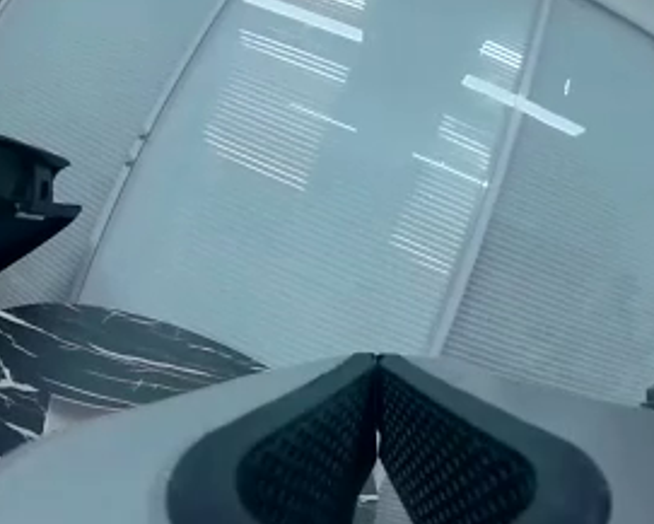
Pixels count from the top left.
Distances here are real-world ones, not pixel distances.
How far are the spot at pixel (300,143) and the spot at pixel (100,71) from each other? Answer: Around 81.5 cm
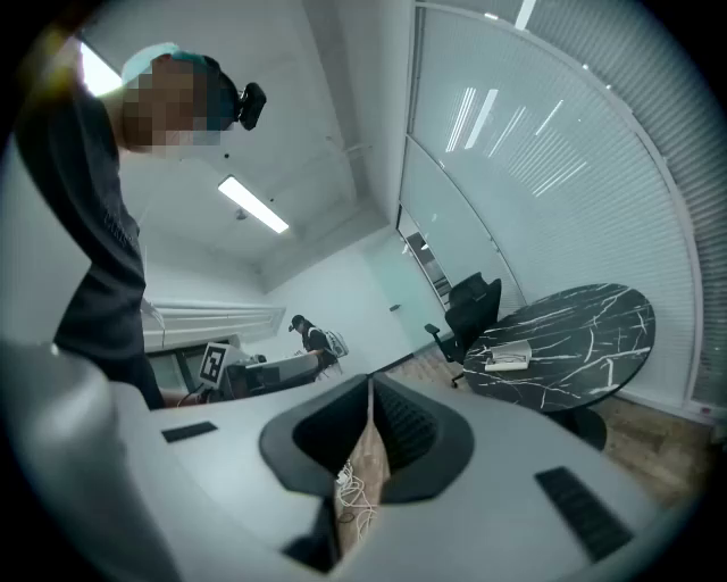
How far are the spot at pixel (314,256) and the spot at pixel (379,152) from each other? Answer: Around 233.4 cm
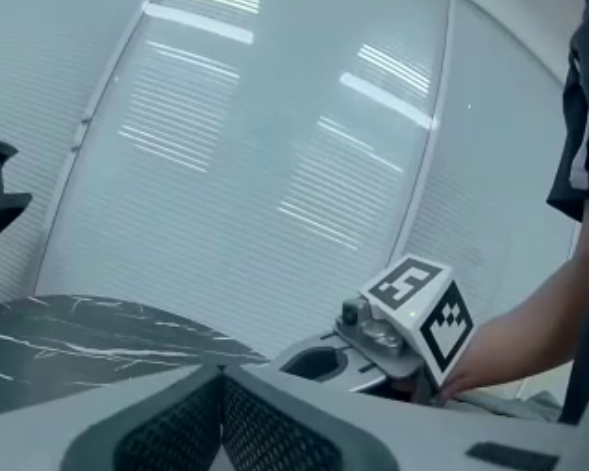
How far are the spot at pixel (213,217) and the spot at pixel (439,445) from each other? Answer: Around 80.2 cm
